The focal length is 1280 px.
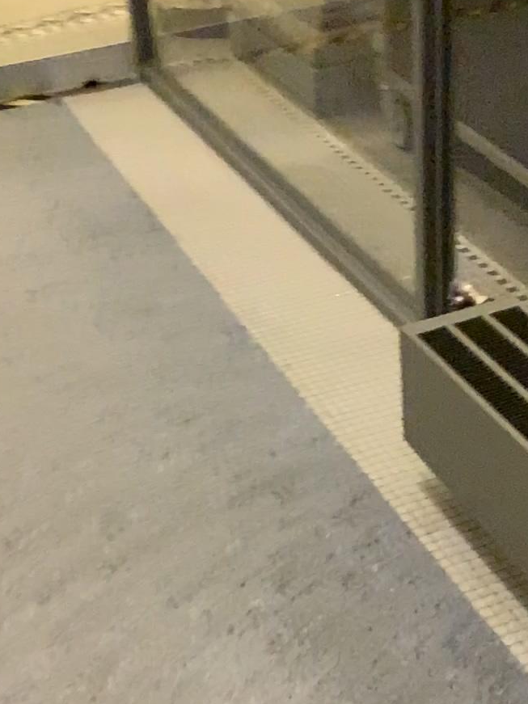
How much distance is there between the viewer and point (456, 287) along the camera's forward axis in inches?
101

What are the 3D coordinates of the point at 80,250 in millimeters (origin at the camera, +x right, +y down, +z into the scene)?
(-423, -231, 3002)

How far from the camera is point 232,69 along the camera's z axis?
4.10 metres

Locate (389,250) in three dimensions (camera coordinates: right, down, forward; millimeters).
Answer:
(273, -217, 2816)

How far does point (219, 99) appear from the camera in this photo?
12.6 feet

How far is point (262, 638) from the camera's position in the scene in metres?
1.81

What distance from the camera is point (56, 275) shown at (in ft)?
9.52

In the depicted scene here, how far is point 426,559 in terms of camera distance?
192 cm

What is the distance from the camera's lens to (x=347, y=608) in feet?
6.06

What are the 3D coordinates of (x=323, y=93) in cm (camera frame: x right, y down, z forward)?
(17, -72, 368)

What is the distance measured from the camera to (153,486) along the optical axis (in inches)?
84.9

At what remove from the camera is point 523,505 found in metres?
1.68
